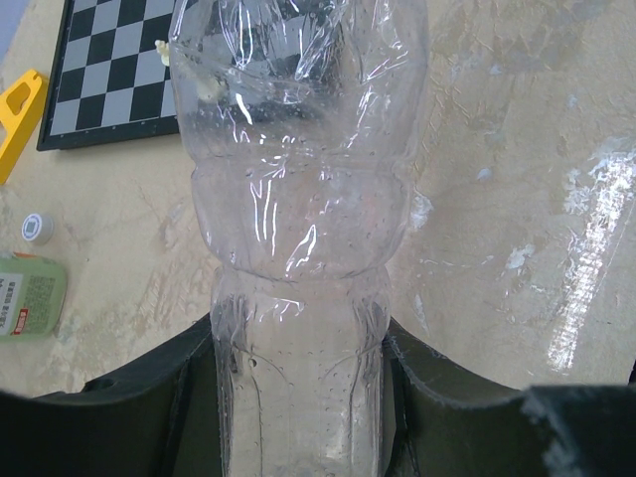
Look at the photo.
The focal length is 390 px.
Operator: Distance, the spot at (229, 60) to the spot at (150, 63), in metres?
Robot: 0.336 m.
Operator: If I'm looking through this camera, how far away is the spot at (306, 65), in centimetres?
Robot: 8.1 cm.
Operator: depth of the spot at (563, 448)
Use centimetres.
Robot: 3.1 cm.
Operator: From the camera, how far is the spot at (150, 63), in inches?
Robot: 14.1 in.
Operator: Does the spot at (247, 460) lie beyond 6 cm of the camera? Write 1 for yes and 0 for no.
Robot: 1
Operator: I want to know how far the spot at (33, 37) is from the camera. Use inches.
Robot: 18.6 in.
